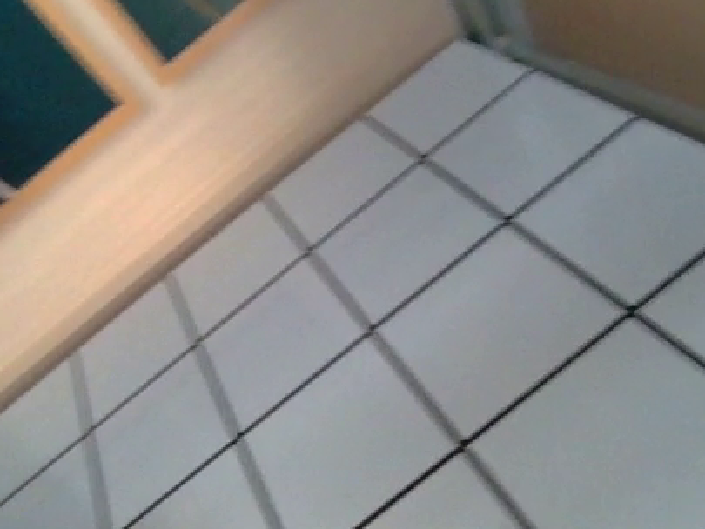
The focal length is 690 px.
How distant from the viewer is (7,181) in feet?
1.65

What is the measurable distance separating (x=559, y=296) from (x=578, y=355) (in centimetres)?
3.7

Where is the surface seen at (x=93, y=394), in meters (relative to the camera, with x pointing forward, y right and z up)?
(0.490, -0.189, -0.095)

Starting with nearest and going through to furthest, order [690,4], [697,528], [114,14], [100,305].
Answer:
1. [697,528]
2. [690,4]
3. [114,14]
4. [100,305]

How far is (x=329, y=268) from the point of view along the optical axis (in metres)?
0.45

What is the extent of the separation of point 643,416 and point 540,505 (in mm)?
56

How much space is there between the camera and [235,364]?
431mm

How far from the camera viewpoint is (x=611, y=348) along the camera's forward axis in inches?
12.20

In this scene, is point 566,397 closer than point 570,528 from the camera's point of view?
No

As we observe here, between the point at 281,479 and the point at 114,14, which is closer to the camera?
the point at 281,479

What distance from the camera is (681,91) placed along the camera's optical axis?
16.51 inches

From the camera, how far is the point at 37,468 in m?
0.47

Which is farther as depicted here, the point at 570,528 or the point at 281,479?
the point at 281,479

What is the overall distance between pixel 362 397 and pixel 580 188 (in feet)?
0.54

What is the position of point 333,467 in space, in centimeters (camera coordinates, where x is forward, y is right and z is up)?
(34.2, -1.0, -10.3)

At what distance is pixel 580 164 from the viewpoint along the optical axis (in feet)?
1.30

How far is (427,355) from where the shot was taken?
1.180 ft

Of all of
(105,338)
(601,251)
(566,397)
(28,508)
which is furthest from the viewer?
(105,338)

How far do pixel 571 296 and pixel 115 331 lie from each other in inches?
13.80

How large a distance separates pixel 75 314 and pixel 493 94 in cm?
37.2

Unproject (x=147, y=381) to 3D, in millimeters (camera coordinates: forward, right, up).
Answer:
(467, -142, -82)

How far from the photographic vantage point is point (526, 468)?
29.1 centimetres

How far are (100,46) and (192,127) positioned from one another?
87mm
